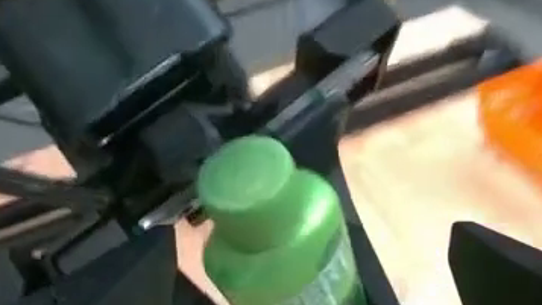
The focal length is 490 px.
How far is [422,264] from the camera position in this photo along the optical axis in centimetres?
42.1

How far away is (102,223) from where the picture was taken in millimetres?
159

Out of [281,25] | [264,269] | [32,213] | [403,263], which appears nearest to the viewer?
[264,269]

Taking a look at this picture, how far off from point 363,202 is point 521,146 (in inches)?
6.33

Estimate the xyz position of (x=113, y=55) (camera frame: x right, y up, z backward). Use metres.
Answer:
(-0.038, 0.024, -0.120)

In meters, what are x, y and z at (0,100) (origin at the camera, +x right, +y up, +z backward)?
(-0.398, 0.076, -0.724)

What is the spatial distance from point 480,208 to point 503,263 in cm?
40.1

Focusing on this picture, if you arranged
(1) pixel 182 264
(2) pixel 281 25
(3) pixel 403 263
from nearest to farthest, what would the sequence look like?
(3) pixel 403 263 < (1) pixel 182 264 < (2) pixel 281 25

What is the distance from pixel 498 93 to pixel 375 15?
14.87 inches

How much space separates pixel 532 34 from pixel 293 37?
109.6 centimetres

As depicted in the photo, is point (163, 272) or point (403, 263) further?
point (403, 263)

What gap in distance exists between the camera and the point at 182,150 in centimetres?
15.3

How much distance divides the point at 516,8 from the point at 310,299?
2618mm

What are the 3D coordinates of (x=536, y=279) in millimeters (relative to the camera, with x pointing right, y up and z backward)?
(42, -20, -77)

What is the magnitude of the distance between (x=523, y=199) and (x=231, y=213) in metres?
0.426

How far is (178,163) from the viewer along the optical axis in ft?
0.501

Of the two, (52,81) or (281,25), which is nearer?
(52,81)

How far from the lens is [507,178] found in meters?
0.476

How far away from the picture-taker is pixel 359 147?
54.9cm

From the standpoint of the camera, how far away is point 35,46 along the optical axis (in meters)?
0.115

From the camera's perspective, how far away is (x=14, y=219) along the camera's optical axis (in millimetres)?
537

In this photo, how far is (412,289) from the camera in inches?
15.93
